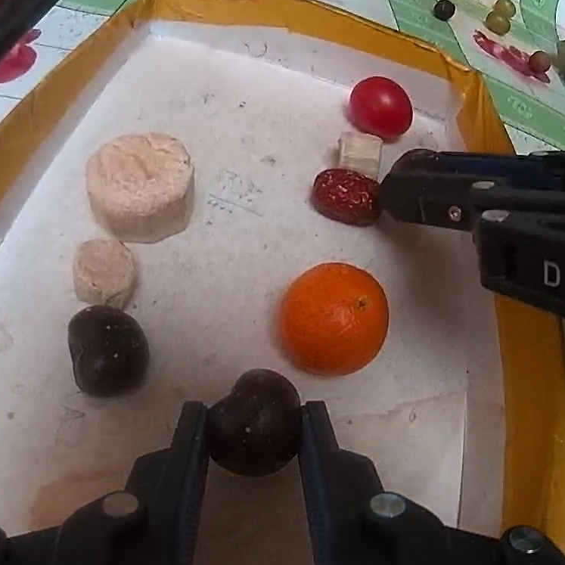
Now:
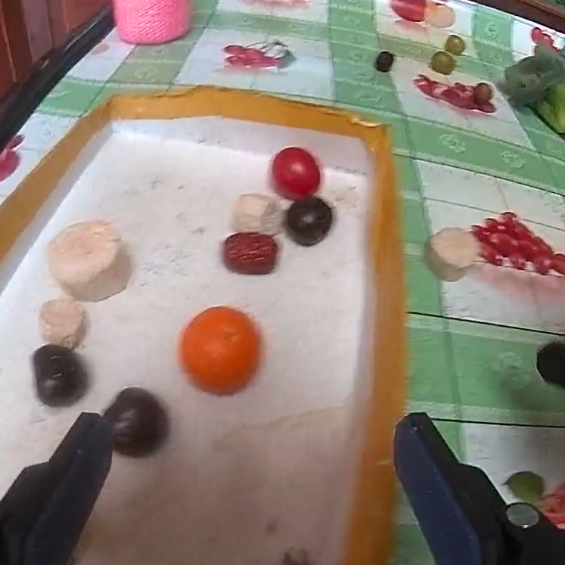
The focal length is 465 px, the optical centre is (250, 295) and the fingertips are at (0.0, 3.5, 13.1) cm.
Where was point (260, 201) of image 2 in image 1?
[353, 134]
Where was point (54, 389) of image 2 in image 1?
[105, 371]
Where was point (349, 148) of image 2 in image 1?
[435, 89]
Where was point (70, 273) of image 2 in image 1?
[122, 203]
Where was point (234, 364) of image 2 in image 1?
[366, 341]
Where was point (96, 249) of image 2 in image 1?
[160, 172]
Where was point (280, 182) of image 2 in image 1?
[363, 114]
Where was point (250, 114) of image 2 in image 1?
[325, 32]
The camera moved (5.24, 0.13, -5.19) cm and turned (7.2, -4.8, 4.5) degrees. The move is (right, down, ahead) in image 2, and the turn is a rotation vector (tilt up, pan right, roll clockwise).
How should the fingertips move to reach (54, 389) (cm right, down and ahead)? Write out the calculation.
In image 1: (105, 371)
Lens distortion: too large to triangulate
Estimated depth ≈ 17.4 cm
Right of the camera ≈ -7.9 cm
Down from the camera ≈ 3.8 cm
From the fingertips = (right, down, depth) - fingertips = (-7.9, 3.8, 17.4) - (0.0, 3.5, 13.1) = (-7.9, 0.3, 4.3) cm
Would the fingertips close on that exact spot? no
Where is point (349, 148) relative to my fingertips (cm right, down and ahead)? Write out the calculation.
In image 1: (435, 89)
Lens distortion: too large to triangulate
Estimated depth ≈ 27.7 cm
Right of the camera ≈ 6.2 cm
Down from the camera ≈ -9.2 cm
From the fingertips = (right, down, depth) - fingertips = (6.2, -9.2, 27.7) - (0.0, 3.5, 13.1) = (6.2, -12.7, 14.6) cm
Would the fingertips close on that exact spot? no
